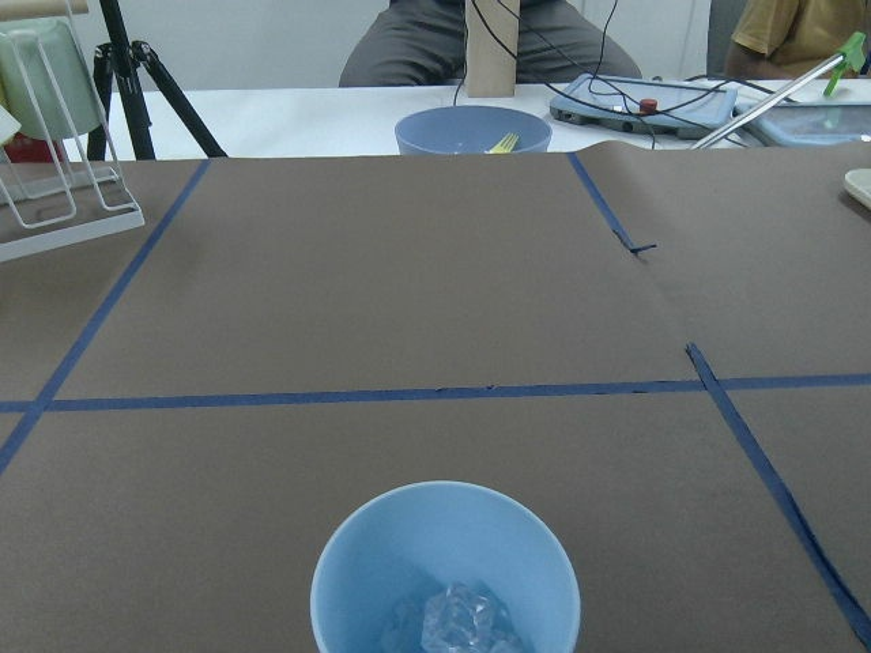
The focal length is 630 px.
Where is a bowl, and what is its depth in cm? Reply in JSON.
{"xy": [470, 128], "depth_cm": 87.0}
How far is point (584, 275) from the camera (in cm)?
49.1
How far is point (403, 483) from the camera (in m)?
0.321
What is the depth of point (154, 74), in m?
0.813
